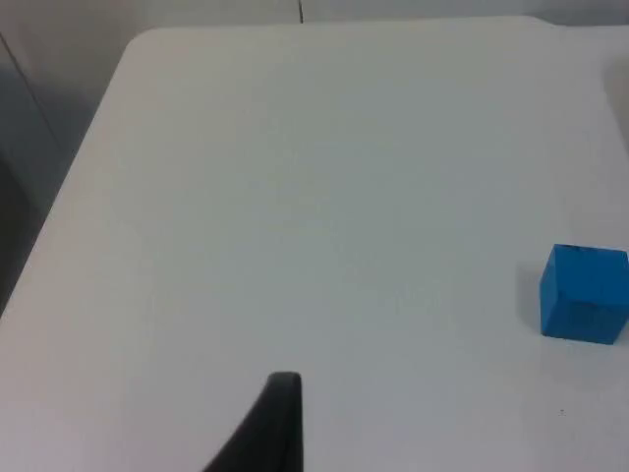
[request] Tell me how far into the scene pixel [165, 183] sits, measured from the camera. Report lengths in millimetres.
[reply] Measured from the camera, pixel [165, 183] is 579mm away.
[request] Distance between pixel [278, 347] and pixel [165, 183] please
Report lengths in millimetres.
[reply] The distance separating pixel [278, 347] and pixel [165, 183] is roughly 218mm.
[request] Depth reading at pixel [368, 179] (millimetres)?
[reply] Pixel [368, 179] has a depth from the camera of 565mm.
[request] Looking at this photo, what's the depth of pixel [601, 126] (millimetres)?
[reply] The camera sees pixel [601, 126] at a depth of 591mm.
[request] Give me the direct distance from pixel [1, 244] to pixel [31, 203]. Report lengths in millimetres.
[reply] From pixel [1, 244] to pixel [31, 203] it is 83mm.
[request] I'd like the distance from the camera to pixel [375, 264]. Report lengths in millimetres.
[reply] The distance between the lens and pixel [375, 264] is 501mm.
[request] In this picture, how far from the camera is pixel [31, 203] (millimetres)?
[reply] Relative to the camera, pixel [31, 203] sits at a depth of 1016mm.
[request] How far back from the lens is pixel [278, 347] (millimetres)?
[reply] Pixel [278, 347] lies at roughly 456mm from the camera.
